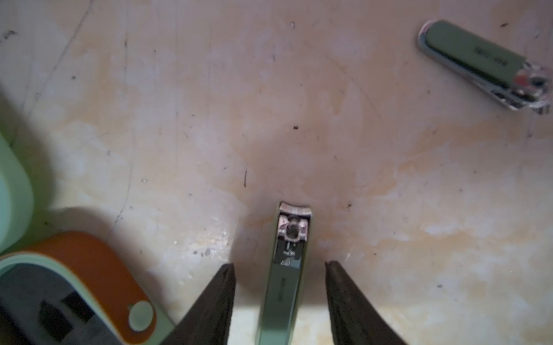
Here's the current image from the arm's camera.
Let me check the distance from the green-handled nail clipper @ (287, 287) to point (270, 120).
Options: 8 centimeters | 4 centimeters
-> 8 centimeters
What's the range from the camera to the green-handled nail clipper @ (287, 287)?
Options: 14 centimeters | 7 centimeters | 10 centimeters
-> 10 centimeters
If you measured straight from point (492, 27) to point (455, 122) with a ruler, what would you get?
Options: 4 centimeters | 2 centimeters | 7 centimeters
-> 4 centimeters
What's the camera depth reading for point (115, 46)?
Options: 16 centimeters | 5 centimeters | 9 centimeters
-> 9 centimeters
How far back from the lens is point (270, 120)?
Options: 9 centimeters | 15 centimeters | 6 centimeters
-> 9 centimeters
